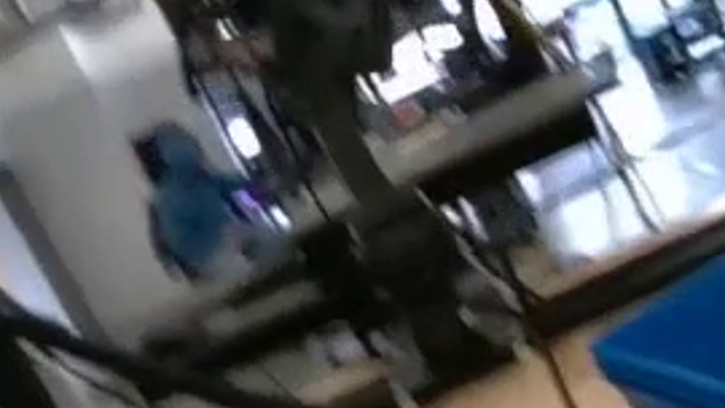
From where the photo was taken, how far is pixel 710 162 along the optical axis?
3.753m

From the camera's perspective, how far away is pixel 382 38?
525 mm

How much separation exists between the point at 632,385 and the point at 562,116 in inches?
25.93

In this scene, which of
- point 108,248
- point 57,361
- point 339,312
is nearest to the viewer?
point 57,361

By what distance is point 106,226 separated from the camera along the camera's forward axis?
471.7 centimetres

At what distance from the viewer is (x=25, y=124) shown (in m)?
4.692

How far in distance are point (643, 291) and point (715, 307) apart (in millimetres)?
357

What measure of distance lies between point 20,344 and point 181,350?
0.408 meters

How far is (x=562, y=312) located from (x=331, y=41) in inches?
15.02

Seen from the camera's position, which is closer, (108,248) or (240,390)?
(240,390)

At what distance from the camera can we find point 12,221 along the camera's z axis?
4.649 metres

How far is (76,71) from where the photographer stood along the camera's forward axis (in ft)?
15.533

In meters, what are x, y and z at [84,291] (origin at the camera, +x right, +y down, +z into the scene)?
(-1.520, 0.480, 4.725)

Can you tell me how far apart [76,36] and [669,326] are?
472.2 cm

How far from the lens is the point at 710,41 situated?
442.3 centimetres

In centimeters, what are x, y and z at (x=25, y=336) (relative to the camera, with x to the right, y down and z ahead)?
(-28.6, 11.3, 72.7)

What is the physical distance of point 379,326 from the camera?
76.9 cm

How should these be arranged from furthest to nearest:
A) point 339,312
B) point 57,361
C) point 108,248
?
point 108,248, point 339,312, point 57,361

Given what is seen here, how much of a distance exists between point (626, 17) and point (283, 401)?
4217 mm

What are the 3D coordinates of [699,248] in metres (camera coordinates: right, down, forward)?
(0.292, 0.040, 0.764)

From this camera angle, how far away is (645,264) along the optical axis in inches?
30.92
